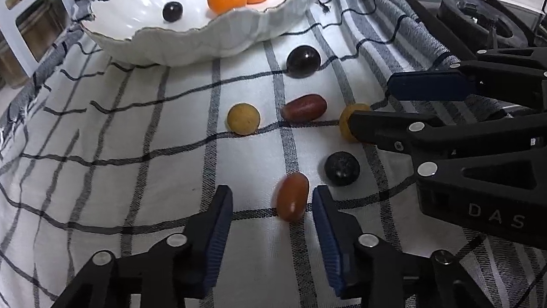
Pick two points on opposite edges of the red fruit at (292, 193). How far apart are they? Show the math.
Actual span ≈ 3.0 cm
Opposite edges: (288, 222), (296, 172)
Span in pixels = √((296 - 288)² + (222 - 172)²) = 51 px
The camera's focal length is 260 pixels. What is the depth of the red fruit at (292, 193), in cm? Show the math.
Distance = focal length × actual span / span in pixels = 260 × 3.0 / 51 = 15.3 cm
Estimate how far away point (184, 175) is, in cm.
16.7
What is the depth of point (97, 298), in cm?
4.5
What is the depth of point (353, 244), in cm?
7.6
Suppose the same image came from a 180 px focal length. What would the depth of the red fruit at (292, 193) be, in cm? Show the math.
Distance = focal length × actual span / span in pixels = 180 × 3.0 / 51 = 10.6 cm
